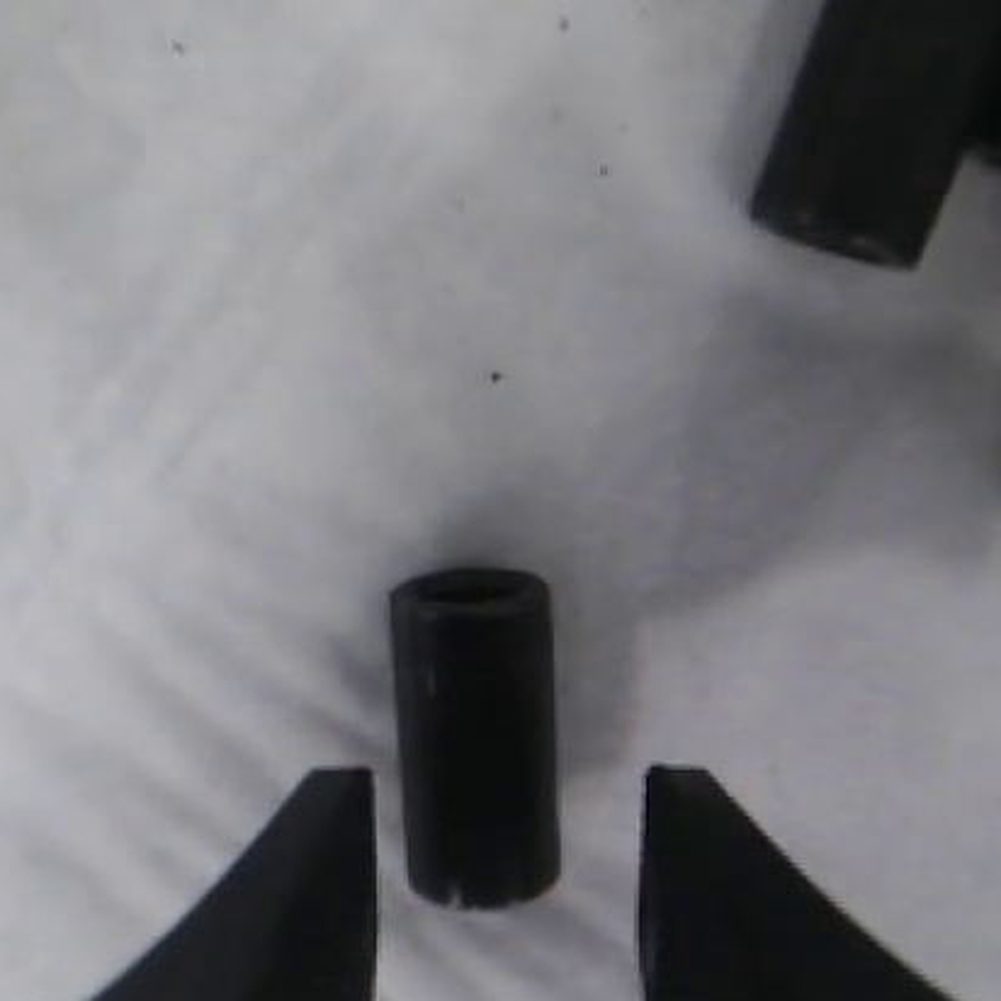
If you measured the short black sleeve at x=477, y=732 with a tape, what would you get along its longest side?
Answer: around 0.037 metres
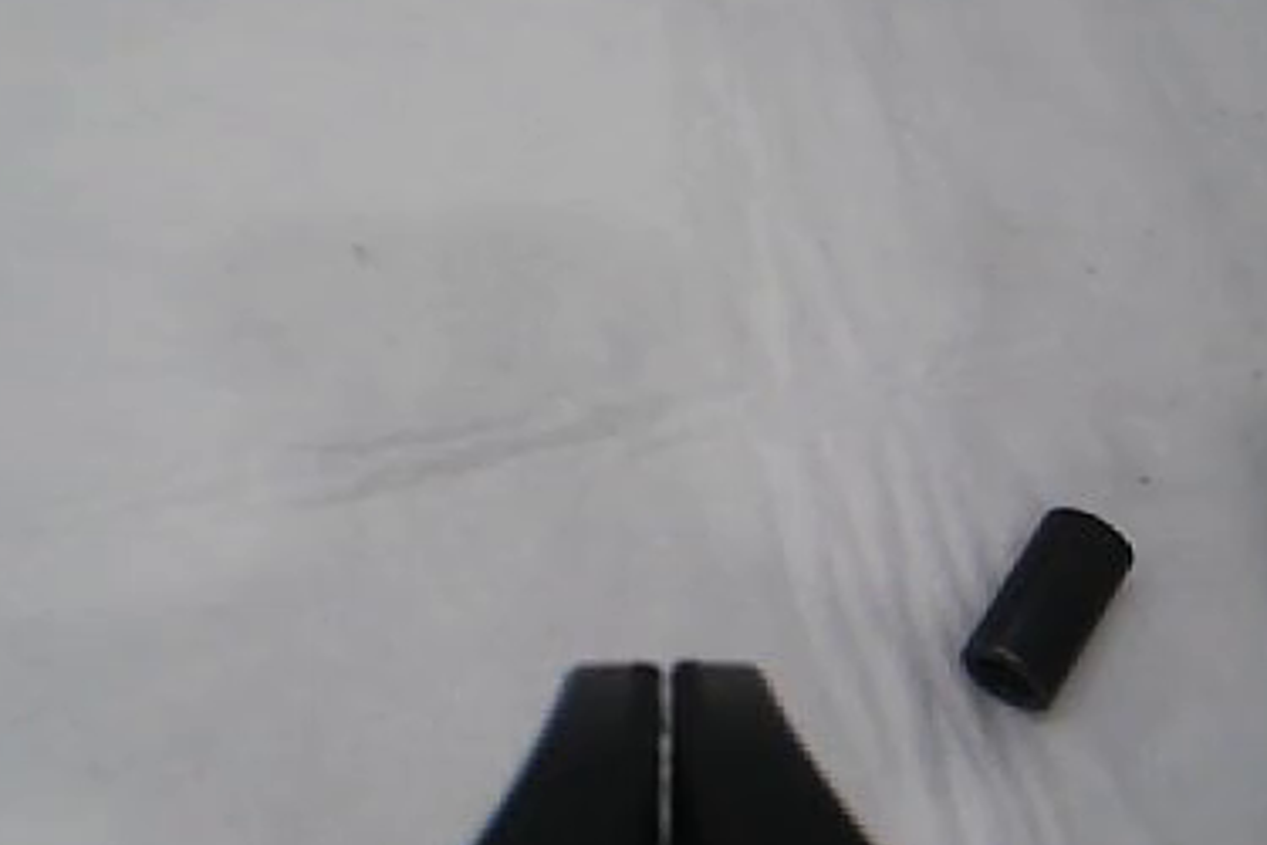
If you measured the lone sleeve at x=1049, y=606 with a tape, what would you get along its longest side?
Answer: around 0.036 metres
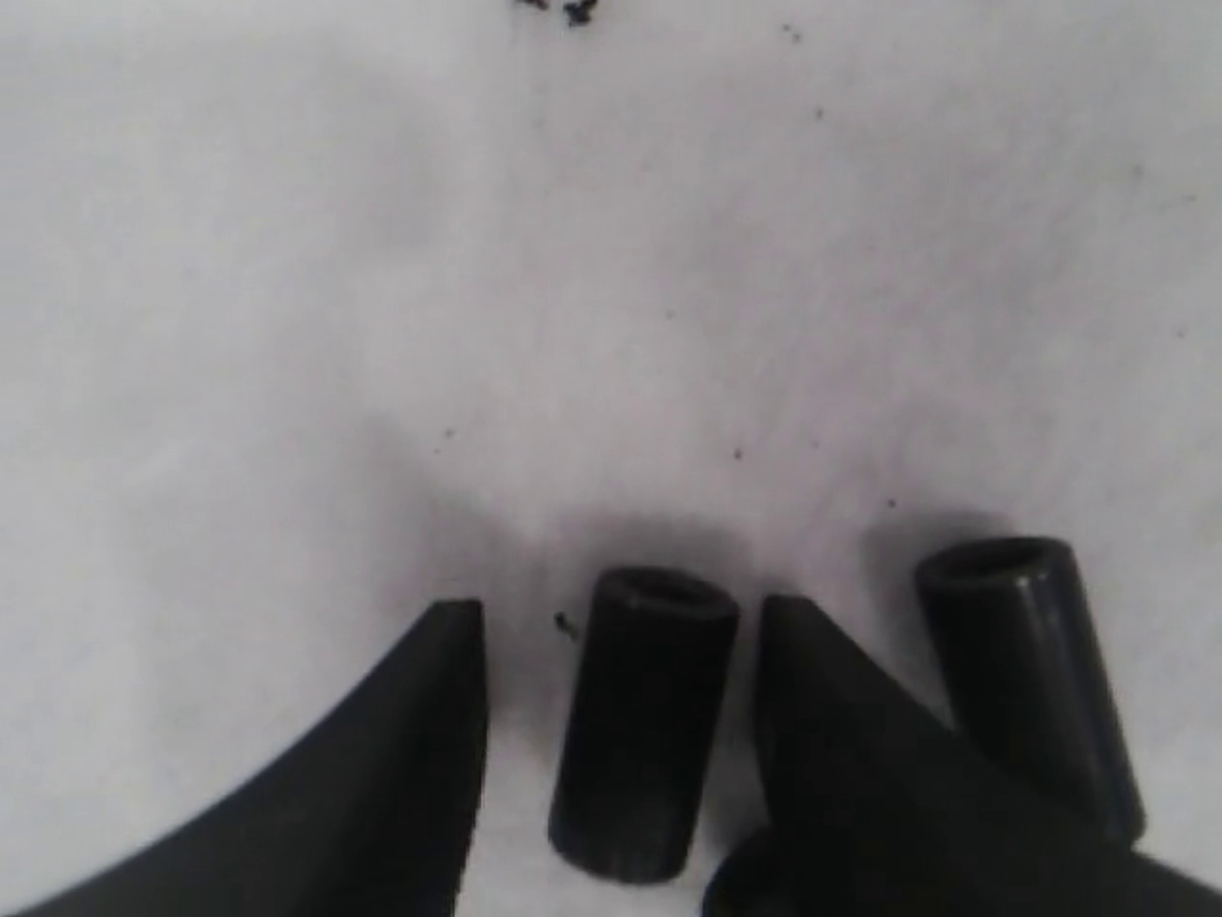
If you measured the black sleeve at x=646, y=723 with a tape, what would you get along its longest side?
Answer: around 0.035 metres
